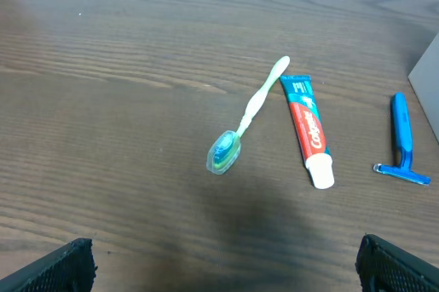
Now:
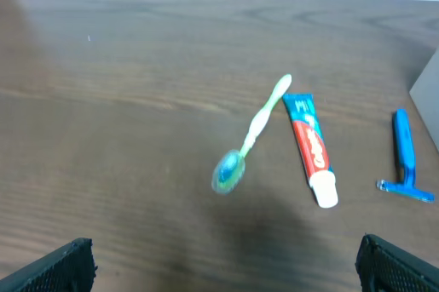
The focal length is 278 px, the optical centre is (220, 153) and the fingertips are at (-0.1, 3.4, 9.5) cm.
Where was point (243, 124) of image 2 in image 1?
[239, 105]
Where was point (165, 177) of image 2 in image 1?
[159, 156]
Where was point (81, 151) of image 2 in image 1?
[71, 129]
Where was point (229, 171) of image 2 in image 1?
[225, 152]
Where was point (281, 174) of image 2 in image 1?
[277, 155]
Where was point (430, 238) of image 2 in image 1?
[425, 220]
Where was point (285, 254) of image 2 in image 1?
[279, 234]
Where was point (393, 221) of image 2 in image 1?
[388, 204]
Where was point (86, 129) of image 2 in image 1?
[77, 107]
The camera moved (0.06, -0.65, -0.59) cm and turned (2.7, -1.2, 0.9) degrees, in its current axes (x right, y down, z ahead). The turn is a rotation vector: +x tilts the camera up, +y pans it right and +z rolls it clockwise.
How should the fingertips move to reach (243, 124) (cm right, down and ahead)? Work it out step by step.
In image 1: (239, 105)
Lens distortion: small
With the camera's turn undone = (239, 105) rotated by (-2.7, 1.2, -0.9) degrees = (244, 118)
Parallax in y = 118 − 124 = -6 px, too small to triangulate
Depth by eye ≈ 30.0 cm
Right of the camera = (x − centre x) × depth ÷ focal length = (243 − 220) × 30.0 ÷ 278 = 2.5 cm
Down from the camera = (y − centre y) × depth ÷ focal length = (124 − 153) × 30.0 ÷ 278 = -3.1 cm
From the fingertips = (right, down, depth) − fingertips = (2.5, -3.1, 30.0) − (-0.1, 3.4, 9.5) = (2.6, -6.5, 20.5) cm
Would closing now pinch that exact spot? no
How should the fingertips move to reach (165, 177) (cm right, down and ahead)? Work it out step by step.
In image 1: (159, 156)
Lens distortion: small
With the camera's turn undone = (159, 156) rotated by (-2.7, 1.2, -0.9) degrees = (165, 170)
Parallax in y = 170 − 177 = -7 px, too small to triangulate
Depth by eye ≈ 25.7 cm
Right of the camera = (x − centre x) × depth ÷ focal length = (165 − 220) × 25.7 ÷ 278 = -5.1 cm
Down from the camera = (y − centre y) × depth ÷ focal length = (177 − 153) × 25.7 ÷ 278 = 2.2 cm
From the fingertips = (right, down, depth) − fingertips = (-5.1, 2.2, 25.7) − (-0.1, 3.4, 9.5) = (-5.0, -1.2, 16.2) cm
Would closing now pinch that exact spot? no
